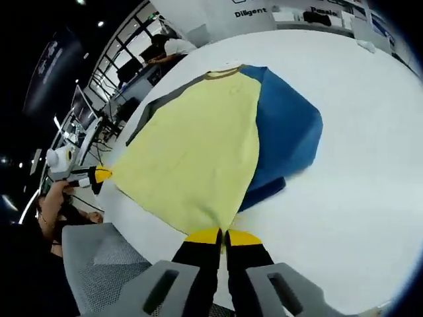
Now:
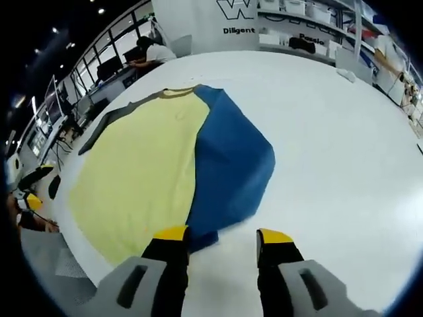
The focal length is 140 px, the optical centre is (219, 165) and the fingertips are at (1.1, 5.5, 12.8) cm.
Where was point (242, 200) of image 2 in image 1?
[300, 153]
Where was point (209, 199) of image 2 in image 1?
[275, 154]
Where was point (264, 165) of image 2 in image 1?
[314, 125]
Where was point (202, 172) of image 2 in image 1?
[266, 133]
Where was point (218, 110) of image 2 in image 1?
[268, 84]
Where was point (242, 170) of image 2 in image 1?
[299, 129]
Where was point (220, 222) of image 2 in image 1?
[286, 172]
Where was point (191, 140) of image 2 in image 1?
[251, 110]
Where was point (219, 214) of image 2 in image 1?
[282, 165]
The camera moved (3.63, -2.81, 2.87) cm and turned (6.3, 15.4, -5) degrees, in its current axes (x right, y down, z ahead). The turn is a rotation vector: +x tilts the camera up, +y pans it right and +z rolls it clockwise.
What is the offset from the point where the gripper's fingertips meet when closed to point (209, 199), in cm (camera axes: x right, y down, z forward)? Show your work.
Same point in image 1: (275, 154)
Lens distortion: too large to triangulate
Depth ≈ 15.0 cm
Right of the camera ≈ -1.0 cm
Down from the camera ≈ 3.8 cm
Offset = (right, down, depth) - fingertips = (-1.0, 3.8, 15.0) - (1.1, 5.5, 12.8) = (-2.1, -1.7, 2.2) cm
Is that point where the fingertips would close? no
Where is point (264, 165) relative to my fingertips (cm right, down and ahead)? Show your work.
Same point in image 1: (314, 125)
Lens distortion: too large to triangulate
Depth ≈ 16.1 cm
Right of the camera ≈ 5.4 cm
Down from the camera ≈ 0.0 cm
Offset = (right, down, depth) - fingertips = (5.4, 0.0, 16.1) - (1.1, 5.5, 12.8) = (4.3, -5.5, 3.3) cm
Is that point where the fingertips would close? no
